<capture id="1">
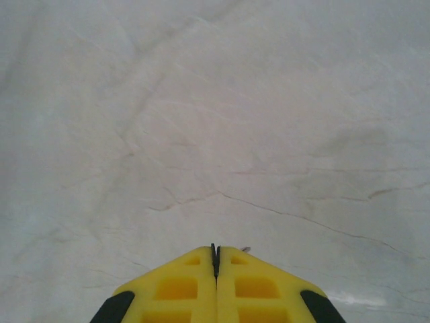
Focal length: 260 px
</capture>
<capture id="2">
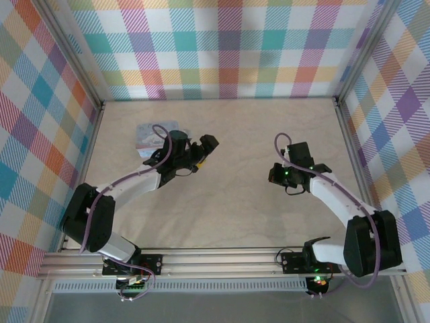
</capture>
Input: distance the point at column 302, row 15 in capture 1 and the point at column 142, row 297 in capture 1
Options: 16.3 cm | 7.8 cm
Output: 16.3 cm
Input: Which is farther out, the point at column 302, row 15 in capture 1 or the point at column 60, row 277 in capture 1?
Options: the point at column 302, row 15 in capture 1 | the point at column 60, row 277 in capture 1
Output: the point at column 60, row 277 in capture 1
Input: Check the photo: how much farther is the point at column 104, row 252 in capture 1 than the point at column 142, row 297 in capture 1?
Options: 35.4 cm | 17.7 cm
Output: 17.7 cm
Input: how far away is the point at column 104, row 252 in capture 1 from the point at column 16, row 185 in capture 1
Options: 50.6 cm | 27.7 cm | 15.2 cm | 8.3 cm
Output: 15.2 cm
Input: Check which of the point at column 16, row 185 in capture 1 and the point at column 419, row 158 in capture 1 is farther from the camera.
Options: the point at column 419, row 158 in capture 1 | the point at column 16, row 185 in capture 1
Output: the point at column 16, row 185 in capture 1
